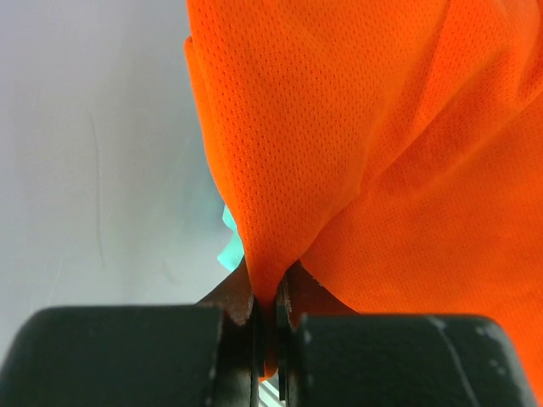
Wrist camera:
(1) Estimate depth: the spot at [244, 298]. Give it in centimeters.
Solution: roughly 8.3 centimeters
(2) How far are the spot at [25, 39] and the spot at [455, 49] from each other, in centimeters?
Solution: roughly 17.7 centimeters
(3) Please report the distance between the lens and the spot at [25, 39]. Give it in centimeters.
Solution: roughly 14.1 centimeters
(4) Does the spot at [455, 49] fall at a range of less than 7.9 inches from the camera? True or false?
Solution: true
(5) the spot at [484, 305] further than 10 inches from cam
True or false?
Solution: false
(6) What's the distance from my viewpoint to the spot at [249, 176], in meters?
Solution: roughly 0.094 meters
